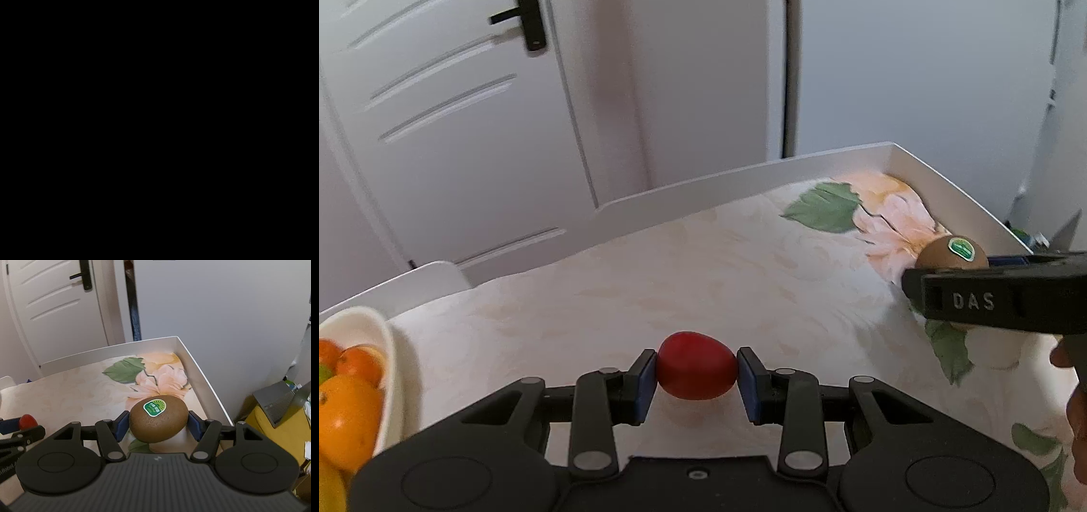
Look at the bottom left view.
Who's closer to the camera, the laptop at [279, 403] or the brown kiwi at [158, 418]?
brown kiwi
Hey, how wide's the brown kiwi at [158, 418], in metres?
0.054
